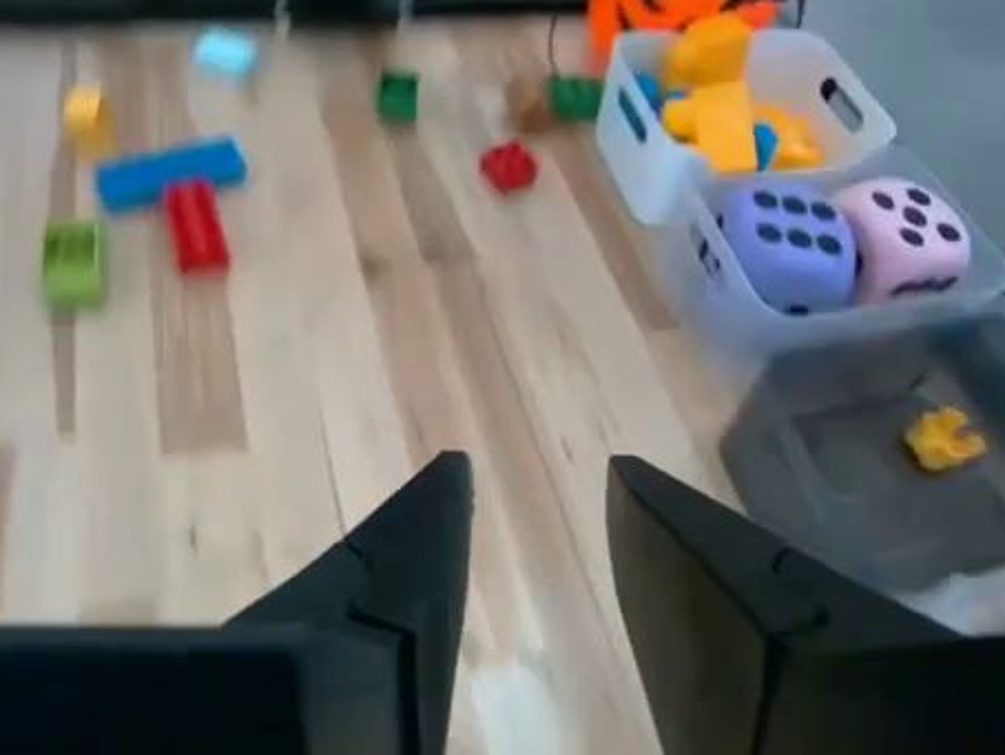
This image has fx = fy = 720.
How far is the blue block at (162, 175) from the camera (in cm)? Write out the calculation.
Actual size ≈ 9.6 cm
Endpoints: (97, 192), (239, 156)
Size in the image = √((239 − 97)² + (192 − 156)²) = 146 px
Depth = focal length × actual size / size in the image = 720 × 9.6 / 146 = 47.3 cm
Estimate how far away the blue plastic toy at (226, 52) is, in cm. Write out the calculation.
Actual size ≈ 4.7 cm
Endpoints: (199, 43), (253, 61)
Size in the image = √((253 − 199)² + (61 − 43)²) = 57 px
Depth = focal length × actual size / size in the image = 720 × 4.7 / 57 = 59.4 cm
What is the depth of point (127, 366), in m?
0.42
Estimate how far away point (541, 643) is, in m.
0.37
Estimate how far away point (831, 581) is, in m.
0.07
